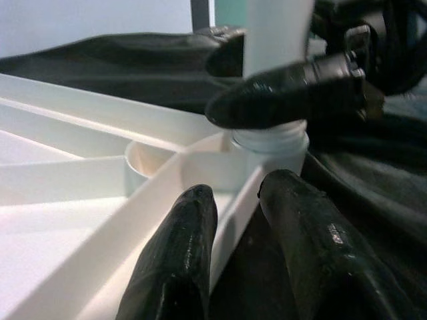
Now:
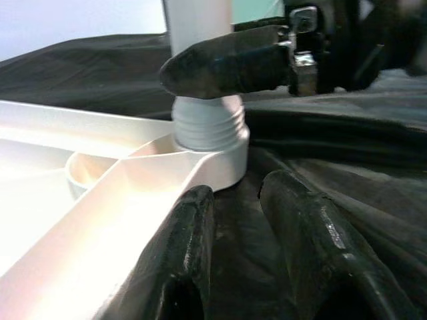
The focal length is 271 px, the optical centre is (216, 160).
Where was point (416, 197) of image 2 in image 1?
out of view
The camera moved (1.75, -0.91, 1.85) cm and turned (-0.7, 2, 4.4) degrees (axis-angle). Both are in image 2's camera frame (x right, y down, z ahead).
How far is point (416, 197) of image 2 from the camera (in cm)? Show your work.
Match in image 1: out of view, so can't triangulate
Depth ≈ 15.5 cm
